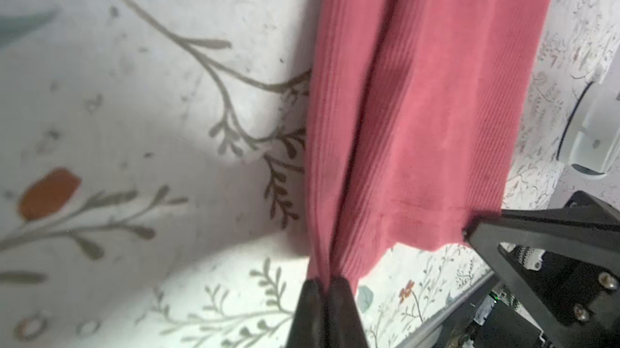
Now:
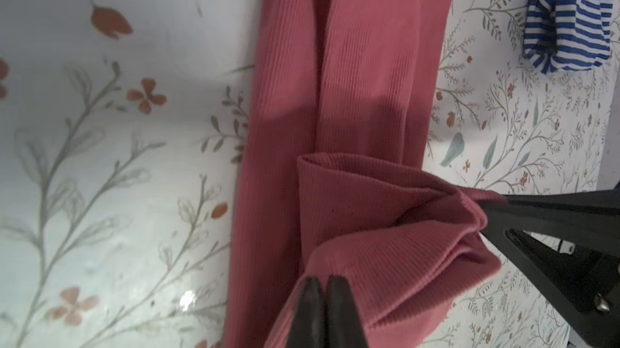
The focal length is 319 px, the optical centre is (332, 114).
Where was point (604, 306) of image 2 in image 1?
moved
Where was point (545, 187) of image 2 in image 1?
out of view
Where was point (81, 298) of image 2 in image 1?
out of view
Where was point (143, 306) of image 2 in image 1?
out of view
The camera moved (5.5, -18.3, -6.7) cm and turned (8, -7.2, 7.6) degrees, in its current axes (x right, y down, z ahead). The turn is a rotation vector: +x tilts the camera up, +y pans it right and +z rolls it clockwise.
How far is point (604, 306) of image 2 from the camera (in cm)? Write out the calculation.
Match in image 1: it moved, so can't triangulate
Estimated depth ≈ 14.7 cm
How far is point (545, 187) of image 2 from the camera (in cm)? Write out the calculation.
Match in image 1: out of view, so can't triangulate
Estimated depth ≈ 36.2 cm
